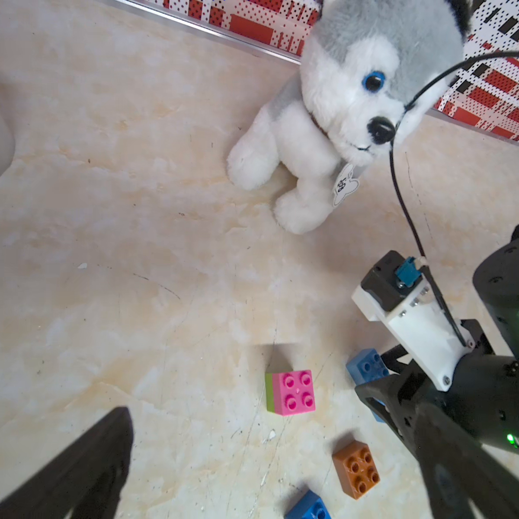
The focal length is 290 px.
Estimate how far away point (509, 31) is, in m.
0.472
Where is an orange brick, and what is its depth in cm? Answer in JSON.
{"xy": [358, 472], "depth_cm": 26.5}
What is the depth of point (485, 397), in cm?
18.8
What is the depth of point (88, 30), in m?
0.334
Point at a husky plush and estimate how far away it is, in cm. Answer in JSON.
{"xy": [378, 46], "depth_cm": 18.8}
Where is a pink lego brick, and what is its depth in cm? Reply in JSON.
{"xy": [288, 386], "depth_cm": 25.1}
